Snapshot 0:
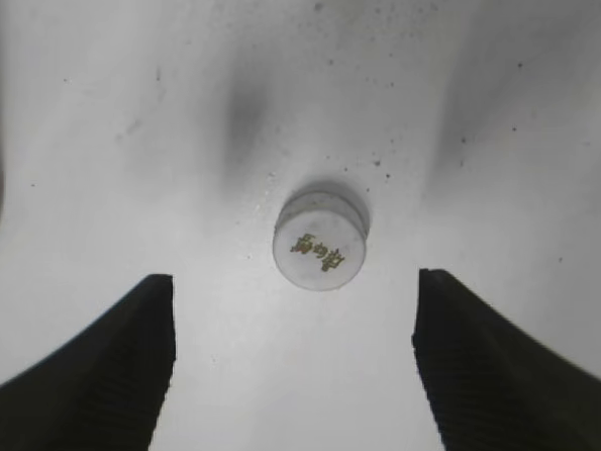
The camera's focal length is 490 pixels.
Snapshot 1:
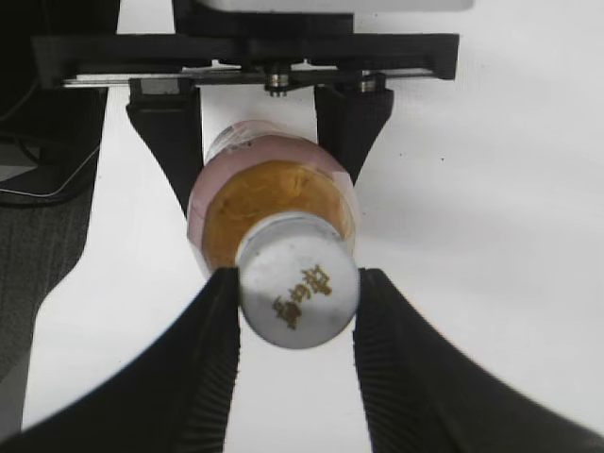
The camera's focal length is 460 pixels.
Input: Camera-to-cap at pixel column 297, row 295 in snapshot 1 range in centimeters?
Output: I'd say 10.4 cm.
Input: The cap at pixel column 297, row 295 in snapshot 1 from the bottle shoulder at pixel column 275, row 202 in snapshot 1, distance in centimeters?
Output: Just about 3.8 cm.
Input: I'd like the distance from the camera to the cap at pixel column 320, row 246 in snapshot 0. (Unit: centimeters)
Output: It's 14.8 cm away.
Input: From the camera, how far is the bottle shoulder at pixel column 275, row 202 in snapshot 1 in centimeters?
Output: It's about 13.5 cm away.
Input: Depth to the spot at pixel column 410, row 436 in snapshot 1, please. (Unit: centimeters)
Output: Roughly 7.2 cm.
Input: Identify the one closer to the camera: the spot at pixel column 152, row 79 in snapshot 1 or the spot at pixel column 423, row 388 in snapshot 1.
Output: It's the spot at pixel column 423, row 388 in snapshot 1.
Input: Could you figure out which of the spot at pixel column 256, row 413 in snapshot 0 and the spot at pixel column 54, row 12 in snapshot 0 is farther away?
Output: The spot at pixel column 256, row 413 in snapshot 0, by depth.
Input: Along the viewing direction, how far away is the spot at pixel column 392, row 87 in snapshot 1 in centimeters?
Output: Roughly 30.3 cm from the viewpoint.
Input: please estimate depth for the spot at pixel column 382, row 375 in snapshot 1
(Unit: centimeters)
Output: Roughly 9.2 cm.
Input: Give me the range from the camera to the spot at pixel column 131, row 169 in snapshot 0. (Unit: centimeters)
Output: It's about 16.5 cm away.
